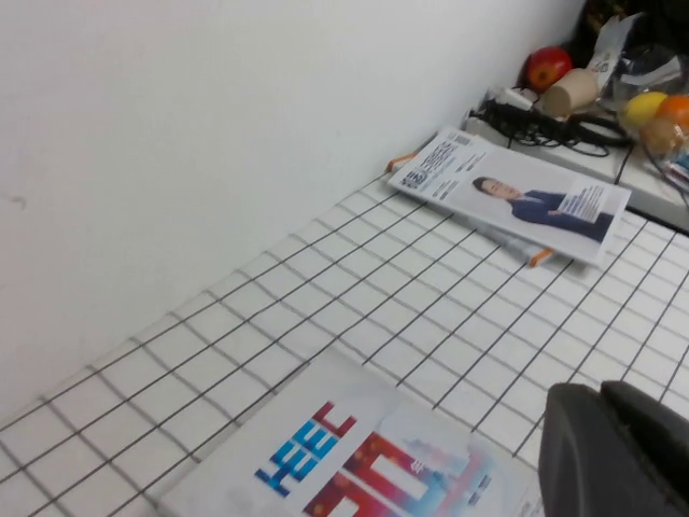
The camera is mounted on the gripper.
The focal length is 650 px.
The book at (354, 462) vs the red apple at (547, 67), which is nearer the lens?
The book.
